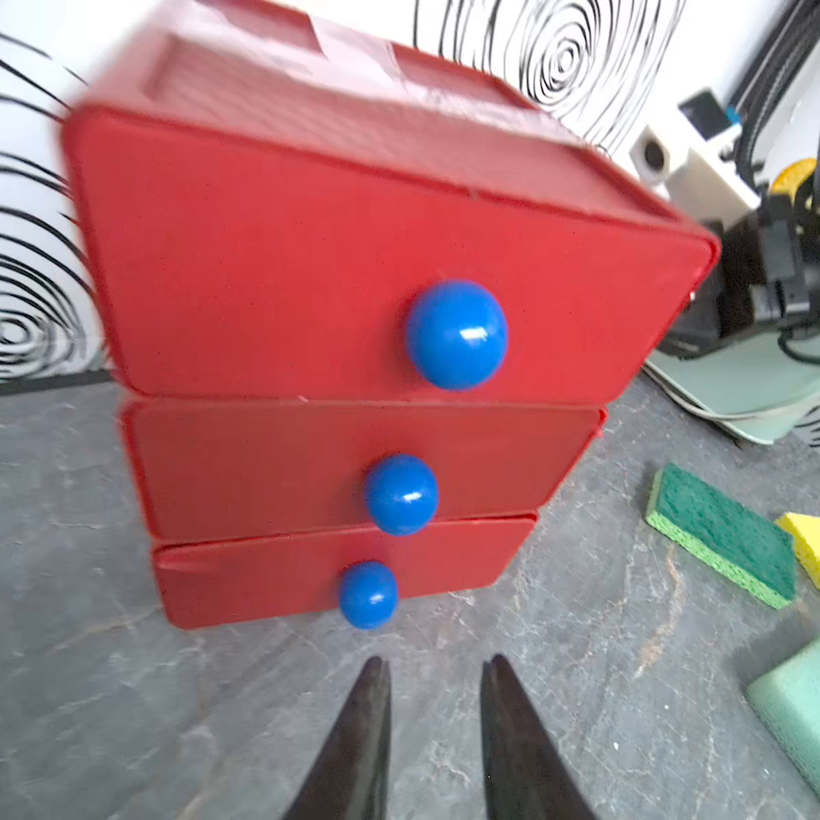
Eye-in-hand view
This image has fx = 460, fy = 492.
<question>gap between jaw tips and the blue knob at (458, 320), in mm? Roughly is fine.</question>
<answer>80 mm.</answer>
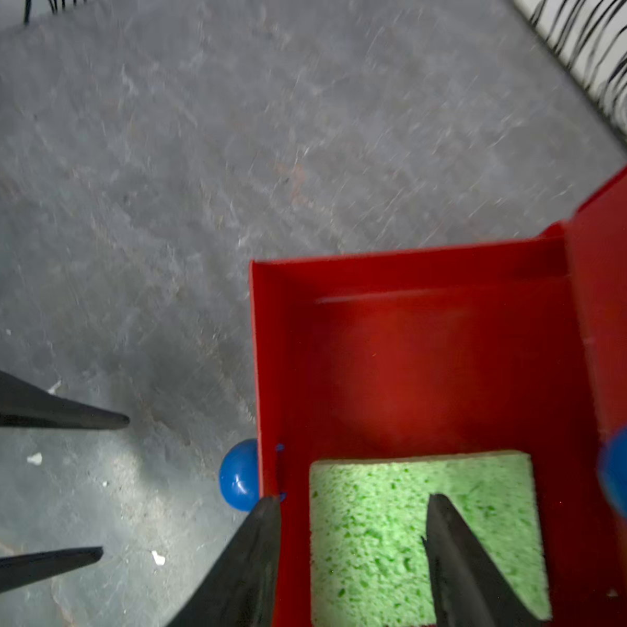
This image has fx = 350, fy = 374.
<question>gap between jaw tips and the bright green cellulose sponge, in mm? Roughly is fine.</question>
<answer>90 mm.</answer>
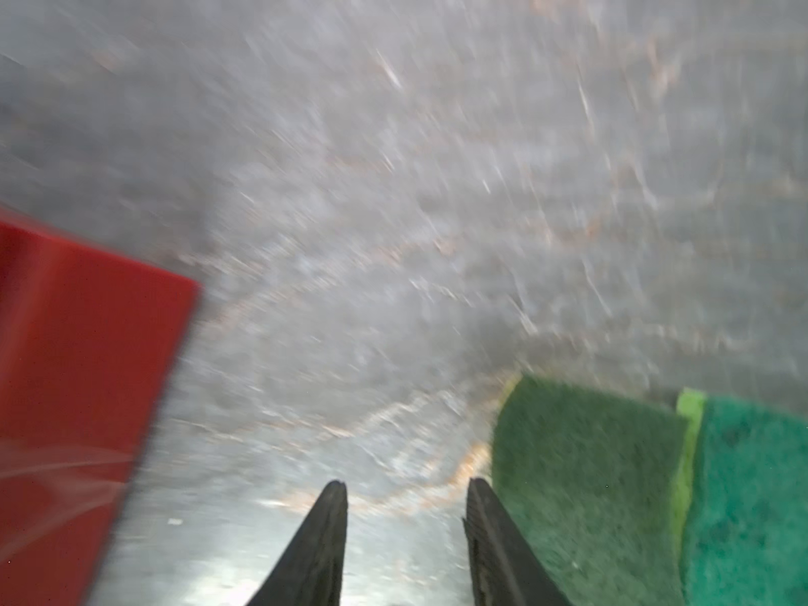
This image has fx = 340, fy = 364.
<question>gap between jaw tips and the dark green sponge at (586, 449), in mm? Roughly is fine.</question>
<answer>76 mm.</answer>
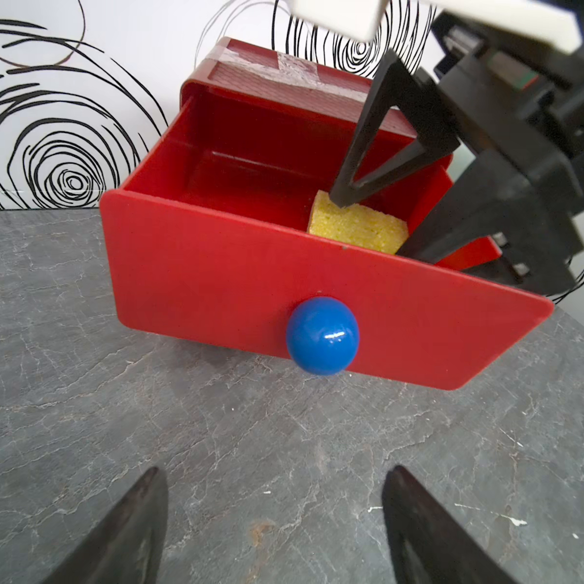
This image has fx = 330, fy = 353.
<question>gap between jaw tips and the blue knob, in mm? Roughly is fine.</question>
<answer>54 mm.</answer>
